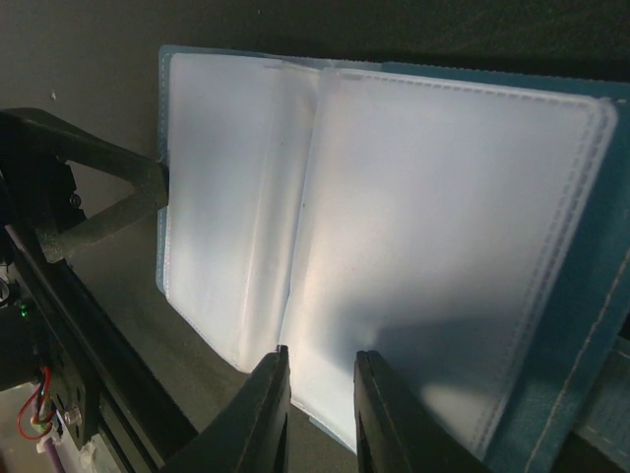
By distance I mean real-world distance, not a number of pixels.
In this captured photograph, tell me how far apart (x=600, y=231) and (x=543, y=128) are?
1.9 centimetres

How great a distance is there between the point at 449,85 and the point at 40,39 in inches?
11.48

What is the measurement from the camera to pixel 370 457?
83 mm

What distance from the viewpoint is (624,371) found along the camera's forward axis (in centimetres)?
6.6

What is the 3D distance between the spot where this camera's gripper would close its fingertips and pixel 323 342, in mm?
10

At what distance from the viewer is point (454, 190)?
0.074 metres

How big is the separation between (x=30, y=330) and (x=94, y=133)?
17.7 centimetres

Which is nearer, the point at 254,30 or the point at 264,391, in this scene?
the point at 264,391

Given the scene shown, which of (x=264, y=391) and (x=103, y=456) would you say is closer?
(x=264, y=391)

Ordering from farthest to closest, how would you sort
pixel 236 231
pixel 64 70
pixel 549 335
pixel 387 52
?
pixel 64 70
pixel 236 231
pixel 387 52
pixel 549 335

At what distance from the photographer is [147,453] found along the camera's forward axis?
220 mm

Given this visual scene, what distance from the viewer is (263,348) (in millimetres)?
123

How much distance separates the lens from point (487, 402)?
77 mm

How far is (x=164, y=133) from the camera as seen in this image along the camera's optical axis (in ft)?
0.491

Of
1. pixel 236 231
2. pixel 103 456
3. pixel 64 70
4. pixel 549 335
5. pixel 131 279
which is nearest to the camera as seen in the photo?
pixel 549 335

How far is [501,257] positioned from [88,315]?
0.902 ft

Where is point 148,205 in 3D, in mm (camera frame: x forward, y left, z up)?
(150, 64, 13)

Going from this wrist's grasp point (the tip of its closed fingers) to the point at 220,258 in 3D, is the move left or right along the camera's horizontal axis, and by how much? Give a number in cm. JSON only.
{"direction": "left", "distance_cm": 3.3}

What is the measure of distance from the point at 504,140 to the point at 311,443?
0.360 ft

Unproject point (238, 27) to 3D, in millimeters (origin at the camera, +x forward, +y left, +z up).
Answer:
(125, 24, 69)

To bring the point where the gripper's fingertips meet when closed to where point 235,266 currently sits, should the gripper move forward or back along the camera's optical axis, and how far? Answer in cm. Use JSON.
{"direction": "forward", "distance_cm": 2.7}

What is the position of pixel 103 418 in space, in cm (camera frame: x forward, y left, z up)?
(25.7, 14.0, -12.1)

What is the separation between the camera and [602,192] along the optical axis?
0.061 m

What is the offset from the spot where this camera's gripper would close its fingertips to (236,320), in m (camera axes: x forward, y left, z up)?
(0.030, 0.027, 0.006)

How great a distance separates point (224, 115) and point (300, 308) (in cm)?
6.2

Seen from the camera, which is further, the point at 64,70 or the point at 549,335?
the point at 64,70

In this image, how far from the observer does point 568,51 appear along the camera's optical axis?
6.9cm
